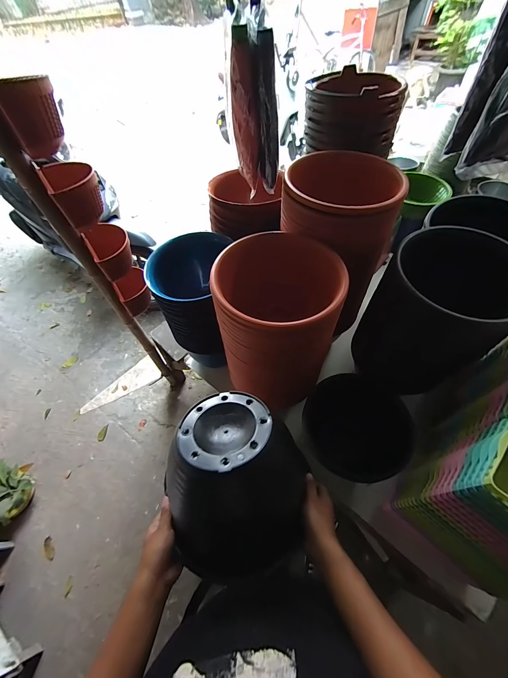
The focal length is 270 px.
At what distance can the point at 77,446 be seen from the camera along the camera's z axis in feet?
4.637

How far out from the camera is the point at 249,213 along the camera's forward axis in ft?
2.940

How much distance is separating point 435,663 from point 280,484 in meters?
1.147

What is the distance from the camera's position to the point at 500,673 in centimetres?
90.2

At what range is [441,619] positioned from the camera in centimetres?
95.5

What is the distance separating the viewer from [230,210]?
2.932ft

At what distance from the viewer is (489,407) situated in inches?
22.90

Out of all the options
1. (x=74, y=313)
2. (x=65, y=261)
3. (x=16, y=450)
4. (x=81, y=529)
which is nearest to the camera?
(x=81, y=529)

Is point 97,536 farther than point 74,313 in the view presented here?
No

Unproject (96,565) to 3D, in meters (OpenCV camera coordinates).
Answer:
(-0.659, 0.946, 1.111)

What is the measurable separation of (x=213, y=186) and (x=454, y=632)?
1745 mm

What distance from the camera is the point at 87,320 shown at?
192.4 centimetres

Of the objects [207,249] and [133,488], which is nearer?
[207,249]

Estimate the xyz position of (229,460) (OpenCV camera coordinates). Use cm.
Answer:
(-3.6, 17.7, 39.0)

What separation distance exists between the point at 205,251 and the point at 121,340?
4.076ft

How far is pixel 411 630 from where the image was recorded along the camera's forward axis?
963mm

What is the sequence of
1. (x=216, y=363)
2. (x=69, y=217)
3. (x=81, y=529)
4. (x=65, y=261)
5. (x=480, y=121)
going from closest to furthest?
(x=480, y=121) → (x=69, y=217) → (x=216, y=363) → (x=81, y=529) → (x=65, y=261)

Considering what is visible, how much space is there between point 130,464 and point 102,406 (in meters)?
0.409

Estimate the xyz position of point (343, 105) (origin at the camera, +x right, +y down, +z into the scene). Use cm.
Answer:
(24.3, -63.6, 72.3)

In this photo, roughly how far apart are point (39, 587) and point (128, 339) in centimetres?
123.9

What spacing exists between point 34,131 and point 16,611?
5.304 ft

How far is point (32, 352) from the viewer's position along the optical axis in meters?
1.757

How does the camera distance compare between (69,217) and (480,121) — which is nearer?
(480,121)
